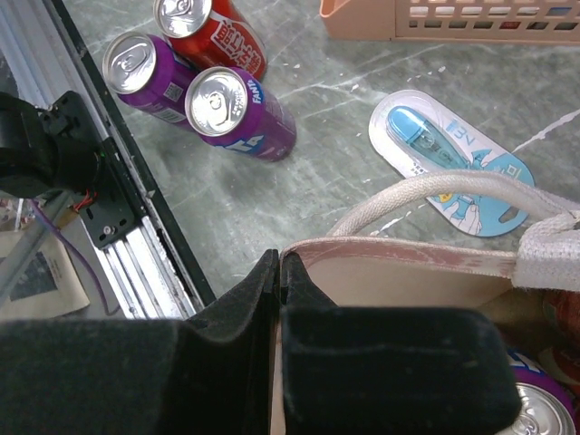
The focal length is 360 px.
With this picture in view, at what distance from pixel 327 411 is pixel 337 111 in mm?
359

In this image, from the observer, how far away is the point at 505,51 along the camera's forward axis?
0.323m

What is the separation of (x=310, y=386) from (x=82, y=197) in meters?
0.487

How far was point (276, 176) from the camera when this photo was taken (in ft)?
1.252

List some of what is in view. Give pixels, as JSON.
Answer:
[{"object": "white strap handle", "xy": [453, 190]}]

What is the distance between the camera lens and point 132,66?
299mm

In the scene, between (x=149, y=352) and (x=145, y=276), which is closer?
(x=149, y=352)

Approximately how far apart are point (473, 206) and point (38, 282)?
156.2cm

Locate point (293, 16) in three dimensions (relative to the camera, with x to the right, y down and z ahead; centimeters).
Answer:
(-0.4, -21.3, 38.0)

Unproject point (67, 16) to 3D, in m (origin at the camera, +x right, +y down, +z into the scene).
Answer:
(-0.308, -0.266, 0.473)

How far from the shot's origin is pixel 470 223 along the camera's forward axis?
0.326 meters

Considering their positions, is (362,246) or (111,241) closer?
(362,246)

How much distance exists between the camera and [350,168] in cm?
36.0

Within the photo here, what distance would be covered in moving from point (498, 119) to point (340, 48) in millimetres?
169

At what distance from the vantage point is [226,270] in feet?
1.300

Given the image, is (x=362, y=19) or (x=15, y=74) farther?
(x=15, y=74)

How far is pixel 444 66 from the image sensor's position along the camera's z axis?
13.27 inches

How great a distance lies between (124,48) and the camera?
12.01 inches
